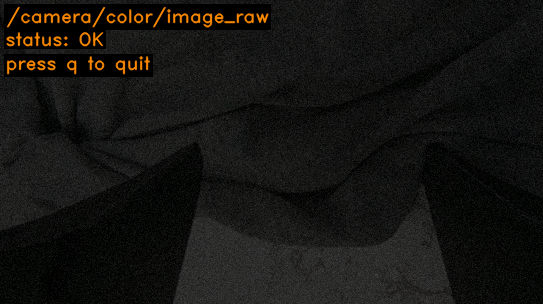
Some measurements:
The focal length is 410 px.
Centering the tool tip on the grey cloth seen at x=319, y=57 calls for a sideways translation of 0.3 cm to the right.
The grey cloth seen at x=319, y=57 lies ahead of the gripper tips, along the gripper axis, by 2.6 cm.
